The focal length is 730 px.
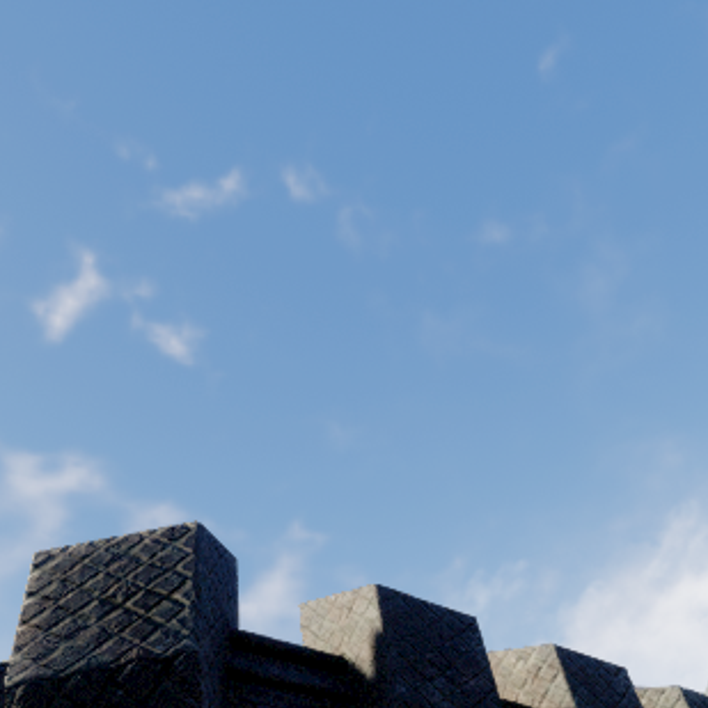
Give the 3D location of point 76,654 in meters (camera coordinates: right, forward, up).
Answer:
(-1.94, 4.88, -2.17)

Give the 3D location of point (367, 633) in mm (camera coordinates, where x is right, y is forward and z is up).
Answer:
(125, 6274, -2617)

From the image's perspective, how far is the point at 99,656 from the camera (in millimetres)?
4837

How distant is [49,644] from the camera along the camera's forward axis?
4972mm

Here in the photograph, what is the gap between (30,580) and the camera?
5.46m

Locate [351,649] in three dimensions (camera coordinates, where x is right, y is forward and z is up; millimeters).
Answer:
(-21, 6350, -2804)

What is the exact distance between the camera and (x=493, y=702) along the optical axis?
629 cm

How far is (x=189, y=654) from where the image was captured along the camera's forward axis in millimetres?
4777

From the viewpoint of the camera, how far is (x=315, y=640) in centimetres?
689

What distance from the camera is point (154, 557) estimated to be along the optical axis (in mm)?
5476

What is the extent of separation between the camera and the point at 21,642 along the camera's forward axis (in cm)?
502

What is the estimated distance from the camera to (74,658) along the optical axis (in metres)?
4.85
